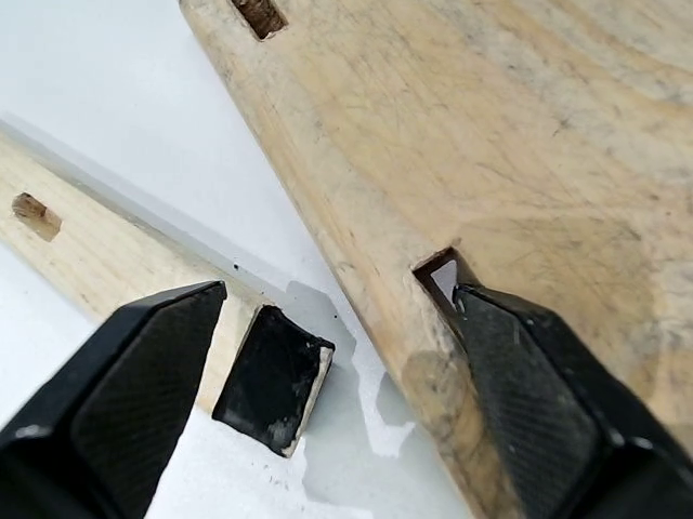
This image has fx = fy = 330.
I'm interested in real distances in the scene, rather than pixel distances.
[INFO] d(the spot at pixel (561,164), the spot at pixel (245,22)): 13 cm
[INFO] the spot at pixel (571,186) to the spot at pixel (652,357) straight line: 5 cm
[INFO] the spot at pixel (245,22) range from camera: 13 cm
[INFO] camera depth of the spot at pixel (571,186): 10 cm
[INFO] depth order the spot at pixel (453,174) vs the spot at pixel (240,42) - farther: The spot at pixel (240,42)
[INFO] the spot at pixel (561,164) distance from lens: 10 cm
